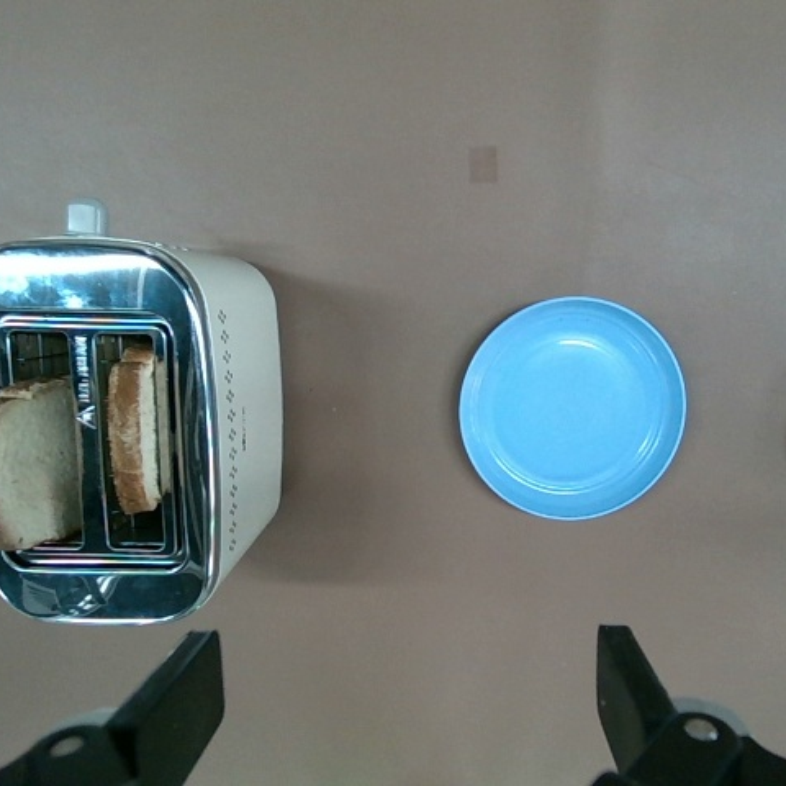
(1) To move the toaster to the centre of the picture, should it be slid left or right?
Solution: right
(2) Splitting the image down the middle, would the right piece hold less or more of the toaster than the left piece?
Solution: less
